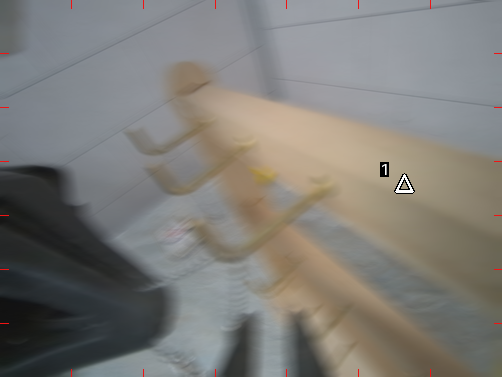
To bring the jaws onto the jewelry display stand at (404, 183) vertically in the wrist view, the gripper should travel 0.07 meters up.
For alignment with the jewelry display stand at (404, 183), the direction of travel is right.
